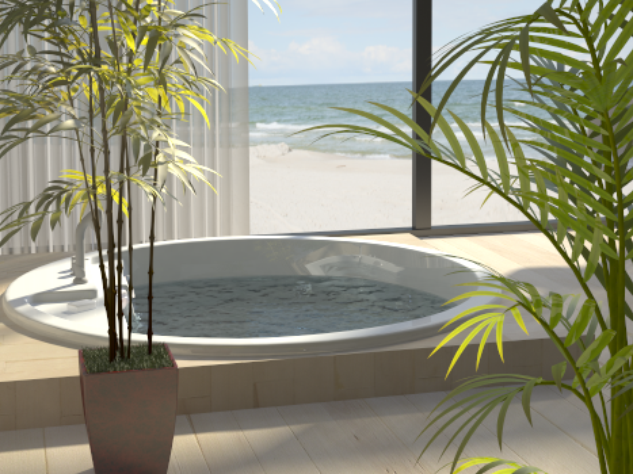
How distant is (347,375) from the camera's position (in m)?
3.24

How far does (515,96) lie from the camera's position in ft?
52.2

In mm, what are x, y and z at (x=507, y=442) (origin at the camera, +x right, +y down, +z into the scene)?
(459, 488, 2924)

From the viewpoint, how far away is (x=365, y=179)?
632 inches

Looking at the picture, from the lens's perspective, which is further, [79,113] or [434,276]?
[79,113]

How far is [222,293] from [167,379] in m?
1.78

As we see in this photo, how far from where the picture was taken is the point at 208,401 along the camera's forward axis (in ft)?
10.4

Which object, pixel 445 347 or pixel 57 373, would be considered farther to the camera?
pixel 445 347

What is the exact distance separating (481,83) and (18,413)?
44.0 ft

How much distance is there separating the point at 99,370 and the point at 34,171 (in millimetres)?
2576

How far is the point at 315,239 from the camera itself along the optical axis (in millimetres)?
4680

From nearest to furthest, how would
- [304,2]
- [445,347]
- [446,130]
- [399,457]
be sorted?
[446,130] → [399,457] → [445,347] → [304,2]

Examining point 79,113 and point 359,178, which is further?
point 359,178

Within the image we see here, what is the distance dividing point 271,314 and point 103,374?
4.98ft

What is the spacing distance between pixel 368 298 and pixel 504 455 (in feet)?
4.96

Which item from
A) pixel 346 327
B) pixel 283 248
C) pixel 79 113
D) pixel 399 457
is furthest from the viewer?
pixel 79 113

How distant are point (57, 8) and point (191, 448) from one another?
1.09 meters

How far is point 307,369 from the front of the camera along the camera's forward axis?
126 inches

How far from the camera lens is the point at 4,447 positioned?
2929mm

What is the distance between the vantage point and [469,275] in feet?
13.4

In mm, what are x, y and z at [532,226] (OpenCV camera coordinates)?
(1021, -50, 5679)

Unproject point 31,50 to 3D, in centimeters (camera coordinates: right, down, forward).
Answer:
(-66, -43, 277)

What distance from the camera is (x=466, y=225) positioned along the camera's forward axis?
565cm
